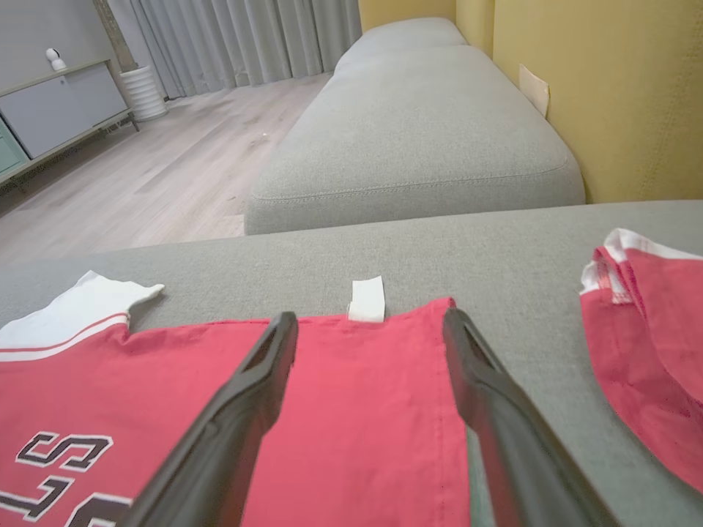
### Give me the depth of the white tag at column 367, row 298. [centimetres]
28.3 cm

### For the yellow wall at column 665, row 94 and the garment at column 365, row 409, how much farther from the camera is the first in centimetres?
19.8 cm

### Give me the depth of the spot at pixel column 201, row 112. [centimetres]
300.2 cm

### Distance of the garment at column 365, row 409 relative to the white tag at column 367, row 298 in centimetres?
9.7 cm

### how far away is the spot at pixel column 79, row 322 from the camera in this shot
[centimetres]
33.3 cm

### Camera distance of the spot at pixel column 570, row 225 in centimetres?
34.2 cm

### Is the separation between the spot at pixel column 234, row 53 and the camera under 200 cm? Write 1 for yes and 0 for no.
0

### Find the depth of the spot at pixel column 36, row 123. [centimetres]
206.8 cm

